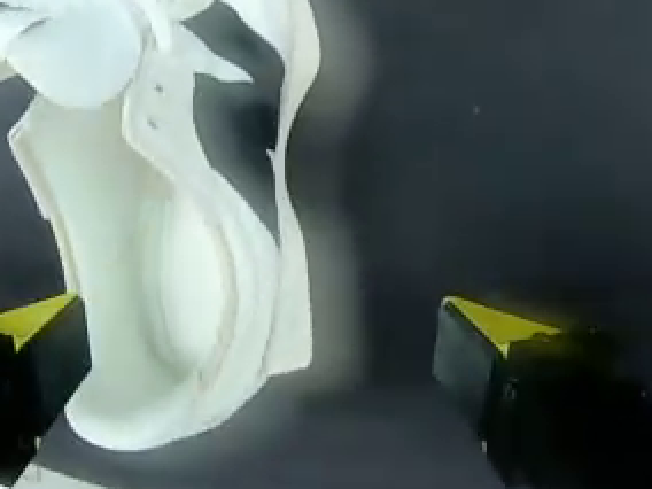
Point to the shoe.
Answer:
[166,196]

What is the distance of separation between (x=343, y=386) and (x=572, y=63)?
20.1cm

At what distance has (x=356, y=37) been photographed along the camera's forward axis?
0.23 metres

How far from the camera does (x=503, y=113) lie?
22.0 centimetres

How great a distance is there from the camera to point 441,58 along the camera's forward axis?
8.81 inches

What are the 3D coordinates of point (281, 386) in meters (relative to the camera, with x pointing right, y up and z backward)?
(-0.022, -0.077, -0.253)

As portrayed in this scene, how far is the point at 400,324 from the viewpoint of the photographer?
238 mm

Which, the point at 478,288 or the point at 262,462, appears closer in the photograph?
the point at 478,288

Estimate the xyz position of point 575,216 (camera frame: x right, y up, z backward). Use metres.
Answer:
(0.123, 0.007, -0.218)

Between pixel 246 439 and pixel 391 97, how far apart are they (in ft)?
0.66

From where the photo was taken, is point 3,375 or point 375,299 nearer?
point 3,375

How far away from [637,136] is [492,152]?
3.21 inches

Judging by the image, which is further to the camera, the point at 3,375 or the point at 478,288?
the point at 478,288

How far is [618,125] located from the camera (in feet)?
0.69

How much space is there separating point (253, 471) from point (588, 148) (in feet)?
0.81

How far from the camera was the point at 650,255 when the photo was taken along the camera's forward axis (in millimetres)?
212

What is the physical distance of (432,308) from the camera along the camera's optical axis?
9.24 inches

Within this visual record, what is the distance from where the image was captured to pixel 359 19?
0.23 metres
